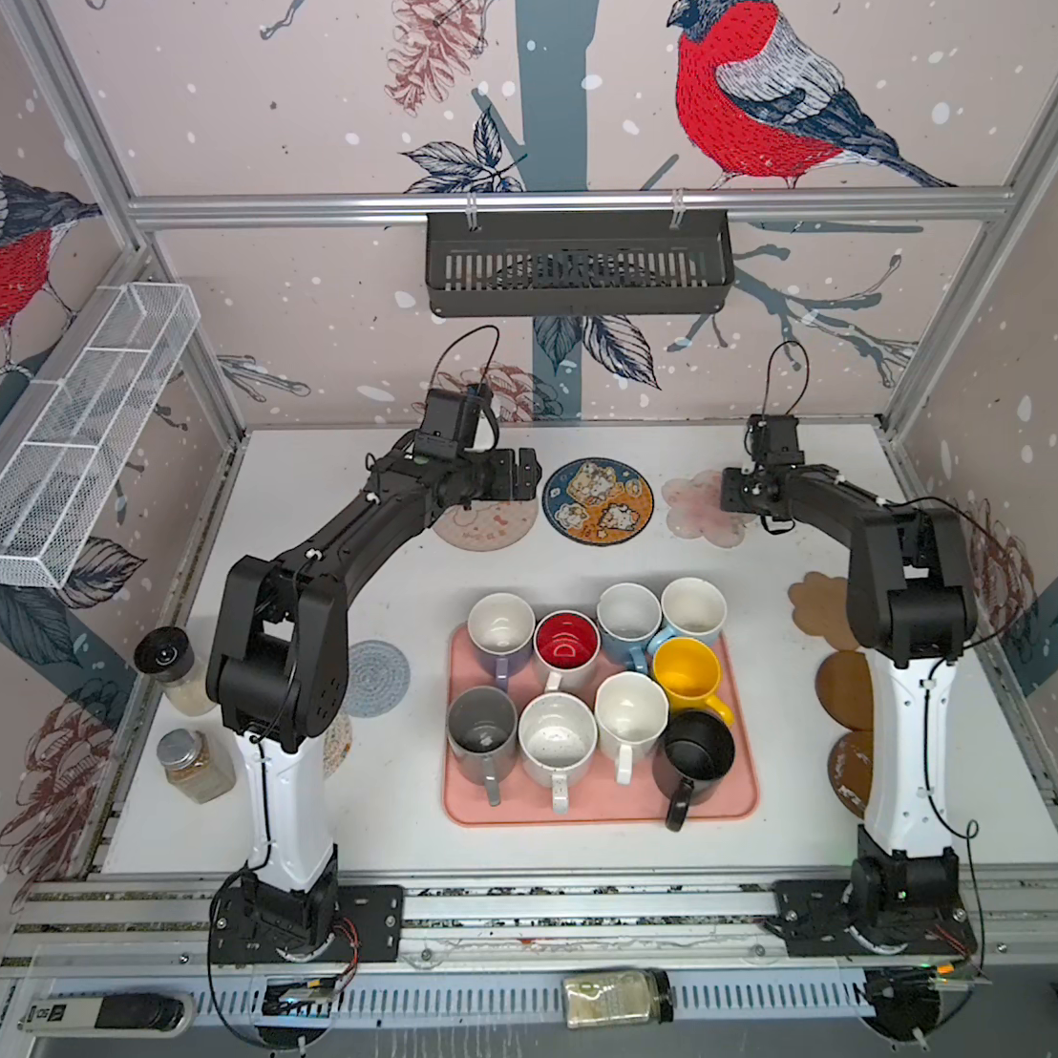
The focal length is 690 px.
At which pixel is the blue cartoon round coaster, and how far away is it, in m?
(603, 499), 1.131 m
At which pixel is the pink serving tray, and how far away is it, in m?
(664, 738), 0.780 m
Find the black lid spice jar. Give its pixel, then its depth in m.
(156, 651), 0.834 m
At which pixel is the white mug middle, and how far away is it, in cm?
(633, 707), 80.9 cm
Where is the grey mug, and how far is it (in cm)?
(481, 725), 86.6 cm
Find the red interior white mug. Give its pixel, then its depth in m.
(566, 645), 0.938 m
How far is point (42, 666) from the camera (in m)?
0.802
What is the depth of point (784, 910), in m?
0.748
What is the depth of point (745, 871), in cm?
81.0
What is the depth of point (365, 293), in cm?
108.1
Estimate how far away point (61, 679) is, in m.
0.835
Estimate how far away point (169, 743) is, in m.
0.777
